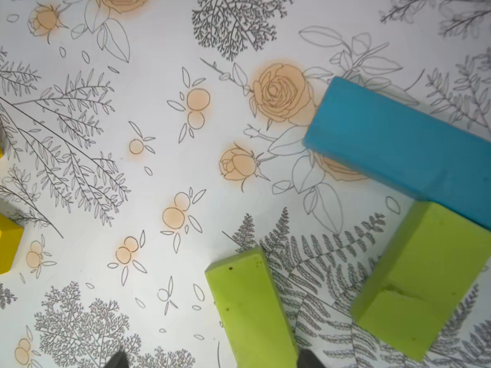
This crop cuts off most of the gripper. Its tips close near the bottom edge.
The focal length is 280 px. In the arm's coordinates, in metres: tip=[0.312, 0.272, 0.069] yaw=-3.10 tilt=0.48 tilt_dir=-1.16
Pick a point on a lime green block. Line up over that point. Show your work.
Lime green block: at (239, 276)
Where the gripper would land: (226, 316)
Offset right in the picture ≈ 0.007 m
Offset up in the picture ≈ 0.020 m
Picture right, in the arm's axes = (cos(yaw), sin(yaw)) = (cos(-3.10), sin(-3.10)) = (-0.999, -0.042)
Picture up, in the arm's axes = (-sin(yaw), cos(yaw)) = (0.042, -0.999)
Move = offset right × picture right + offset up × picture up = 0.007 × (-0.999, -0.042) + 0.020 × (0.042, -0.999) = (-0.006, -0.020) m
New position = tip + move = (0.312, 0.272) + (-0.006, -0.020) = (0.306, 0.252) m
Distance to move = √((-0.006)² + (-0.020)²) = 0.021 m
Lined up before moving (within 0.02 m)? 0.021 ≥ 0.02, so no
